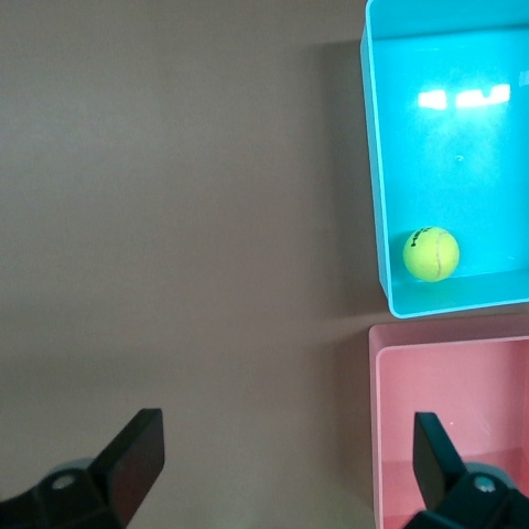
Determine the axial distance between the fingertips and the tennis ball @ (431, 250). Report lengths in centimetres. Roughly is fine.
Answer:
33
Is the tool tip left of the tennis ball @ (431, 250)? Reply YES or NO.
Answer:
YES
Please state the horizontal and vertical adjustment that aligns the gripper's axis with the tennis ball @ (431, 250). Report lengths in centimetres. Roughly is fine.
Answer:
14 right and 4 up
